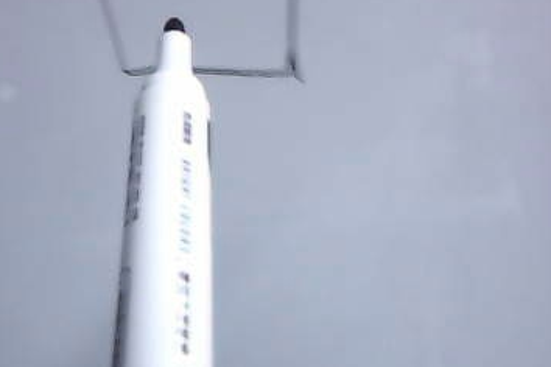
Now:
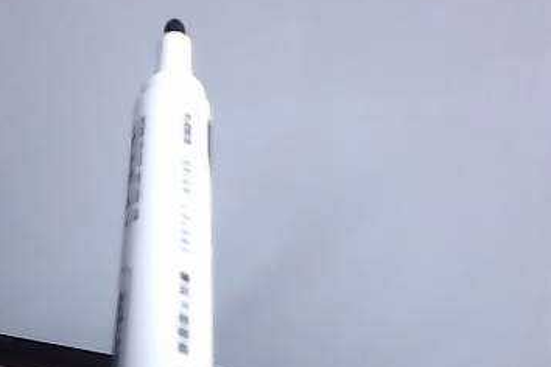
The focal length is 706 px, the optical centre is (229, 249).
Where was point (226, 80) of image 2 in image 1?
[104, 275]
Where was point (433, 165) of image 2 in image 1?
[285, 331]
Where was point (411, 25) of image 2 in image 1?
[248, 230]
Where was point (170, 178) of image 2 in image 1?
moved
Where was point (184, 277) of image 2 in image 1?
moved
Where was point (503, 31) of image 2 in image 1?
[319, 232]
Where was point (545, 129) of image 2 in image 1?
[364, 300]
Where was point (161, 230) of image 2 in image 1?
moved
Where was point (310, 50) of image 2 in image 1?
hidden
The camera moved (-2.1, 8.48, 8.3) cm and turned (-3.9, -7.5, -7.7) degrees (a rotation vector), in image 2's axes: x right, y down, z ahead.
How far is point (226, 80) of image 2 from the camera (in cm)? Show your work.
In image 1: (104, 275)
Lens distortion: small
With the camera's turn undone = (104, 275) rotated by (3.9, 7.5, 7.7) degrees = (198, 216)
Disparity in y = 216 - 80 = 136 px
Pixels from centre = 216 - 249 = -33 px
Depth = (focal length * move down - pixels from centre * move ahead) / disparity = (706 * 8.48 - (-33) * 8.3) / 136 = (5986.88 - (-273.9)) / 136 = 6260.78 / 136 = 46.0 cm
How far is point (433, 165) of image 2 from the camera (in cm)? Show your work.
In image 1: (285, 331)
Lens distortion: small
With the camera's turn undone = (285, 331) rotated by (3.9, 7.5, 7.7) degrees = (370, 297)
Disparity in y = 297 - 165 = 132 px
Pixels from centre = 297 - 249 = 48 px
Depth = (focal length * move down - pixels from centre * move ahead) / disparity = (706 * 8.48 - 48 * 8.3) / 132 = (5986.88 - 398.4) / 132 = 5588.48 / 132 = 42.3 cm
